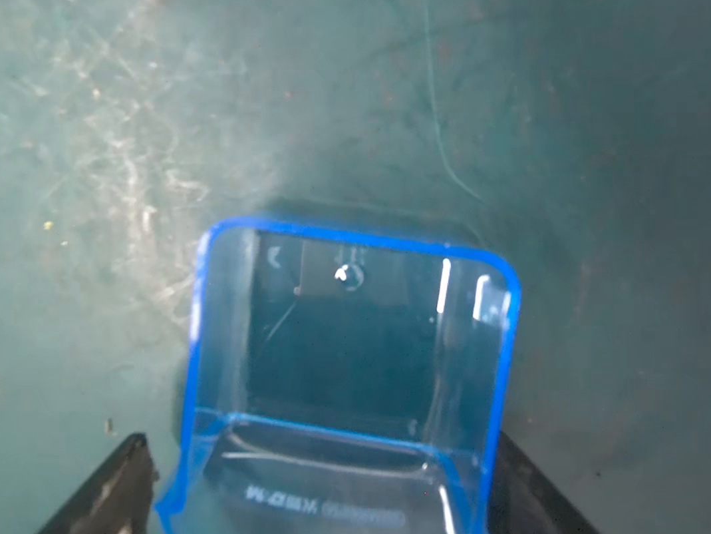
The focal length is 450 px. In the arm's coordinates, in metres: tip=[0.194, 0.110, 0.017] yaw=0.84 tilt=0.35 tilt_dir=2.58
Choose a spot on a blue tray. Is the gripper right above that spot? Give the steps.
Blue tray: at (345, 367)
Spot straight below the gripper: (310, 442)
Error right in the image ≈ 0.008 m
Error up in the image ≈ 0.015 m
Image right, in the arm's axes = (cos(yaw), sin(yaw)) = (cos(0.84), sin(0.84)) = (0.667, 0.745)
Image up, in the arm's axes = (-sin(yaw), cos(yaw)) = (-0.745, 0.667)
Move = error right · image right + error up · image up = 0.008 · (0.667, 0.745) + 0.015 · (-0.745, 0.667) = (-0.006, 0.016) m
New position = tip + move = (0.194, 0.110) + (-0.006, 0.016) = (0.188, 0.126) m
Length of the move = √((-0.006)² + 0.016²) = 0.017 m
Lined up (within 0.02 m)? 0.017 < 0.02, so yes
